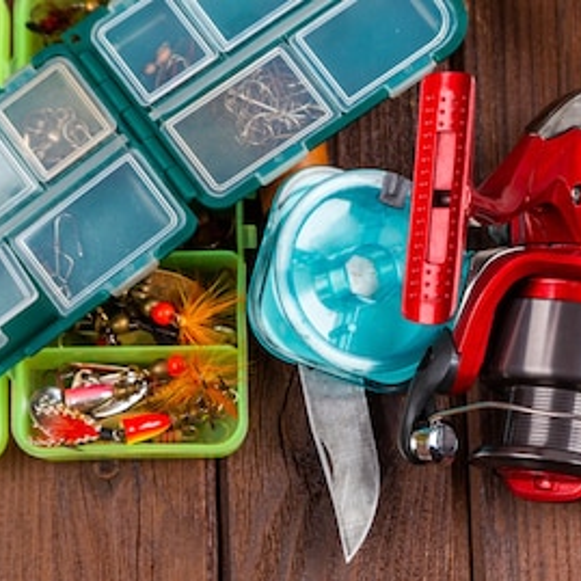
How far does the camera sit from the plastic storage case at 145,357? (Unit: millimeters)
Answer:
670 mm
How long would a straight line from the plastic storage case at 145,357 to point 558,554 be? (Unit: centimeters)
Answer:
12.5 cm
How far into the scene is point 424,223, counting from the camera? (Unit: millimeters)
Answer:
616 mm
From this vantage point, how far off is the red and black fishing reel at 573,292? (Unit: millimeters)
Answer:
646 mm
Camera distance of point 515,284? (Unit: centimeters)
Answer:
64.8 cm
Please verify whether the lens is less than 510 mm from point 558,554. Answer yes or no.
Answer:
no
